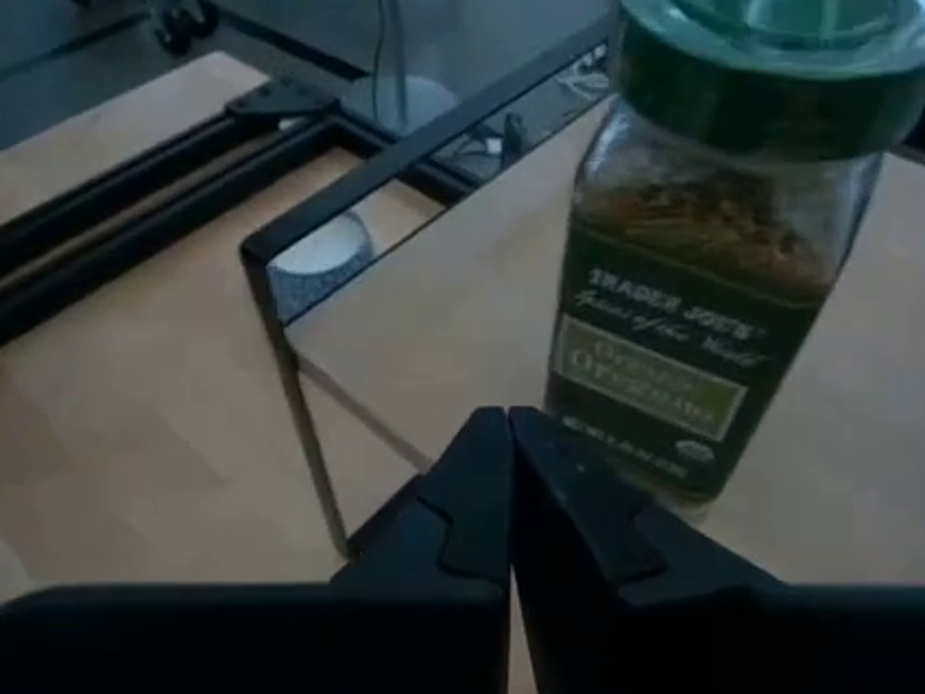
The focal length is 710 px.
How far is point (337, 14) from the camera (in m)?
2.245
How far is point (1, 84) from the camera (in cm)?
206.3
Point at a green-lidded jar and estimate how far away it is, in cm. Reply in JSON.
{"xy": [795, 55], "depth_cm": 8.7}
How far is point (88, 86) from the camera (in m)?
2.038
